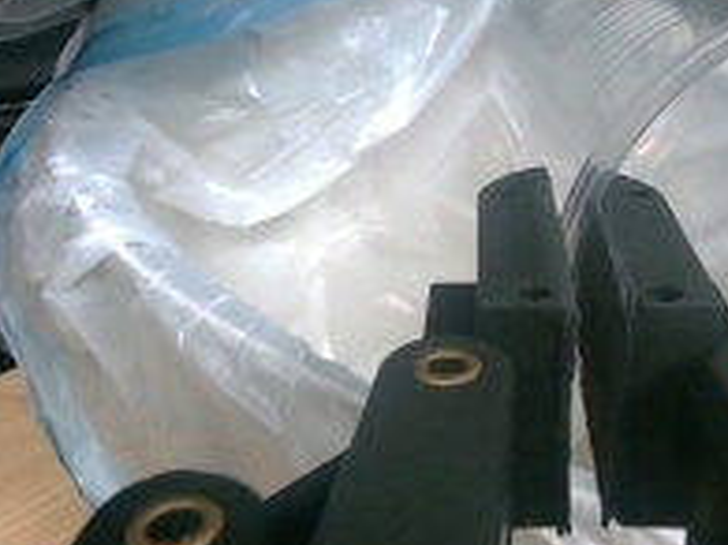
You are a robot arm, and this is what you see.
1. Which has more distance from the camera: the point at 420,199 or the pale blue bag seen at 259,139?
point at 420,199
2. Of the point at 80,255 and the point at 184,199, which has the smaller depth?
point at 80,255
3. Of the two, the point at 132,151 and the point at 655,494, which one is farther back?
point at 132,151
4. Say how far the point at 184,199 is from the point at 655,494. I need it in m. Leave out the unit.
0.178
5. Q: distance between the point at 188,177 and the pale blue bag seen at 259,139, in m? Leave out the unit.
0.022
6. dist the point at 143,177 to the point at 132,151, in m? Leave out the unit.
0.019
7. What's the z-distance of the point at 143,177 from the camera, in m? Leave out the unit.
0.209
